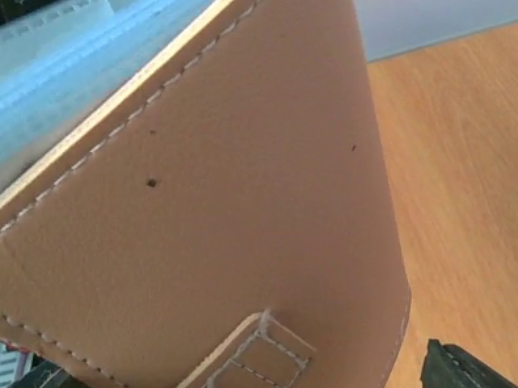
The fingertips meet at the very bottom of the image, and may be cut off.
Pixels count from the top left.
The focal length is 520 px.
What is the full left/right, up/down, forward/back move of the jaws toward the card holder at x=197, y=253? I need it in centimetres. A rough figure will do. Answer in JSON. Use signs: + is left and down and forward.

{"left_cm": 1, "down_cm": -3, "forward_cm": 0}

